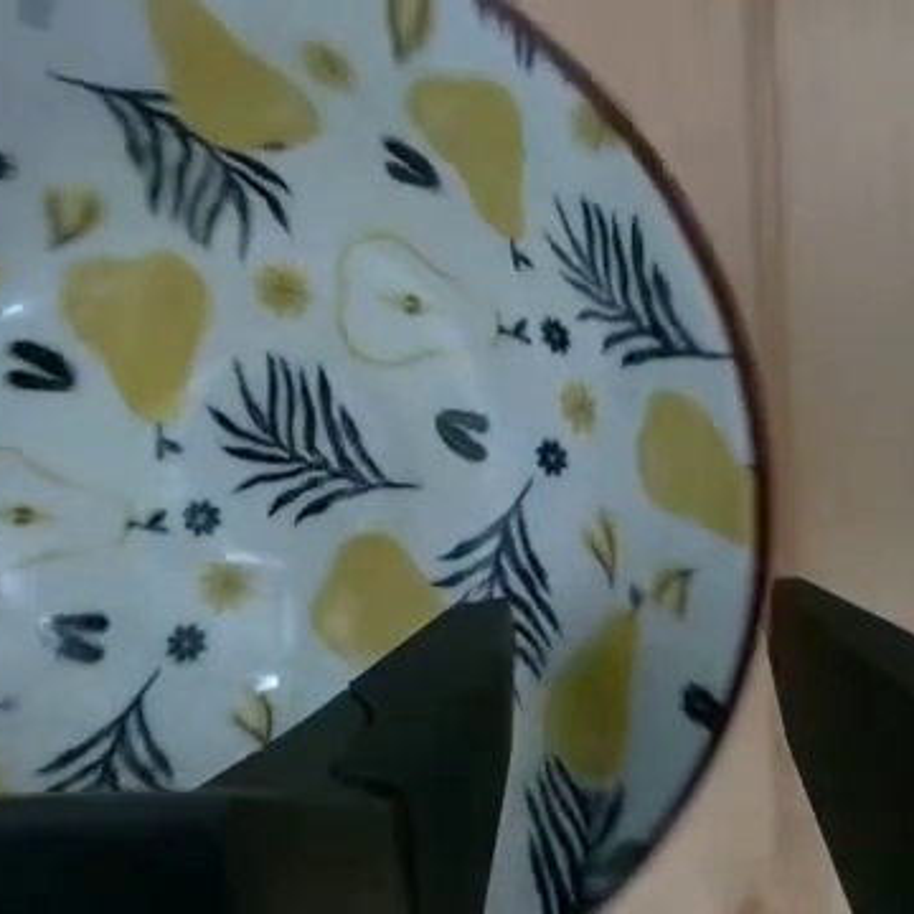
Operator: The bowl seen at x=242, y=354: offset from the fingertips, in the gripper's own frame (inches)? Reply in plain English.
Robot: Measured from the fingertips in the tool frame, the bowl seen at x=242, y=354 lies 2.4 inches to the left, 1.0 inches up and 1.4 inches forward.
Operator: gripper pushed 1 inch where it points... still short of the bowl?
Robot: yes
